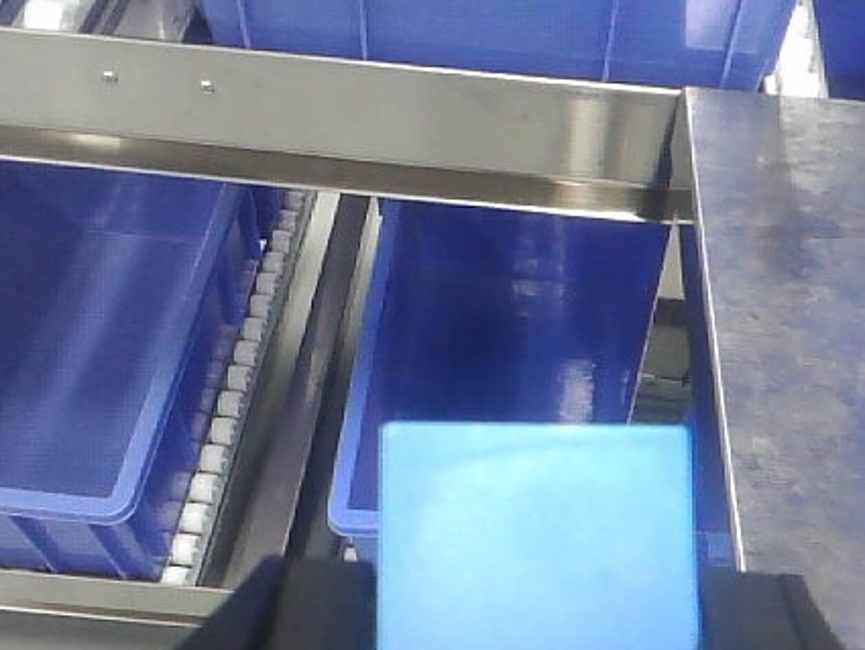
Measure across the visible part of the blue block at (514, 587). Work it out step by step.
True size: about 3.5 cm
Edges: (377, 587), (699, 587)
Apparent size = 699 - 377 = 322 px
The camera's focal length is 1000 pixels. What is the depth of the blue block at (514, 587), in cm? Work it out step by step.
Depth = focal length * true size / apparent size = 1000 * 3.5 / 322 = 10.9 cm
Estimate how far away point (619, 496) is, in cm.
10.9
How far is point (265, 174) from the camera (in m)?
0.612
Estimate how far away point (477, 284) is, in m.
1.195
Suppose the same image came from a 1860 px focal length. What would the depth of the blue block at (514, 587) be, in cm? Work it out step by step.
Depth = focal length * true size / apparent size = 1860 * 3.5 / 322 = 20.2 cm
